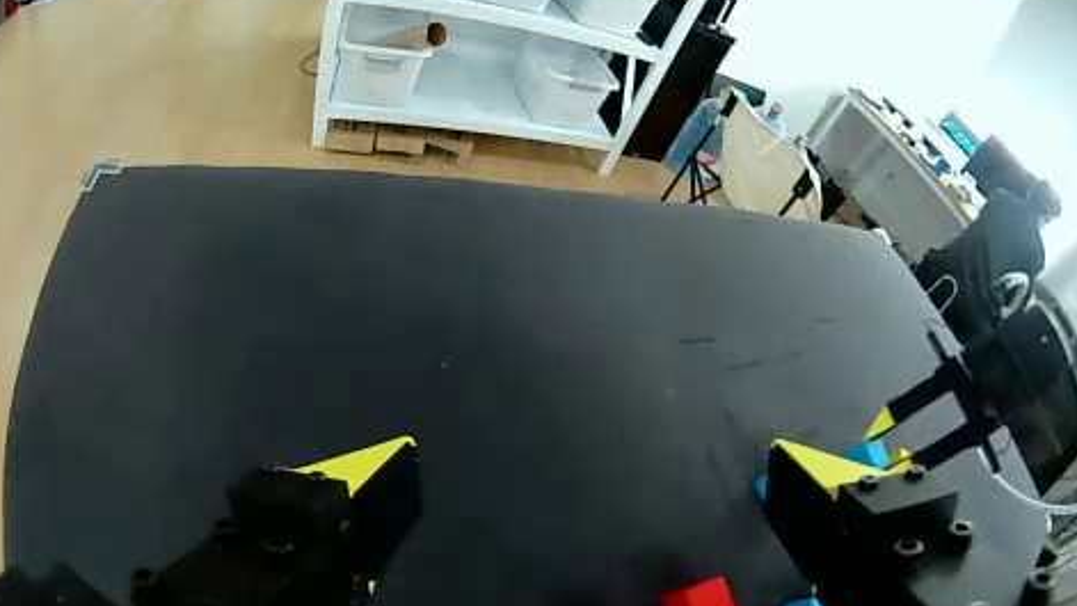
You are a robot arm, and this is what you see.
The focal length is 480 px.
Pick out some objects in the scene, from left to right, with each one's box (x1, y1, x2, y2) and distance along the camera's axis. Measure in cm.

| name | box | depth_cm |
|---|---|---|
| white metal shelf | [329, 50, 613, 151] | 165.9 |
| white plastic bin | [332, 39, 432, 107] | 129.9 |
| white plastic bin | [514, 37, 620, 128] | 160.1 |
| blue block | [844, 439, 889, 469] | 36.4 |

